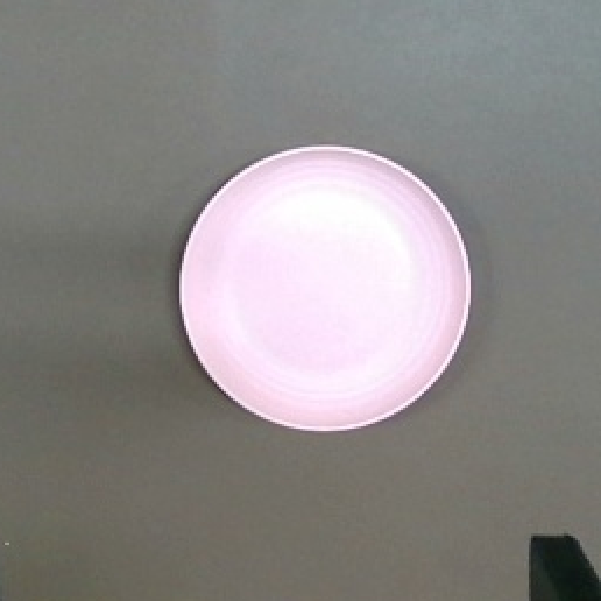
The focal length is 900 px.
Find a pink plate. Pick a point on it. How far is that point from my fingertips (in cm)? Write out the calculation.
Where the fingertips would meet: at (265, 555), depth ≈ 16.4 cm
Pink plate: at (327, 264), depth ≈ 62.9 cm
Ahead = object depth − fingertip depth = 62.9 − 16.4 = 46.5 cm
Right of the fingertips ≈ 1.2 cm
Down from the fingertips ≈ -3.4 cm
Total distance = √(ahead² + right² + down²) = √(46.5² + 1.2² + (-3.4)²) = 46.6 cm
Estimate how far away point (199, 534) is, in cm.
66.1
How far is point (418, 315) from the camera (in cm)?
63.2
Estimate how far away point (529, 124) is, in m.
0.62
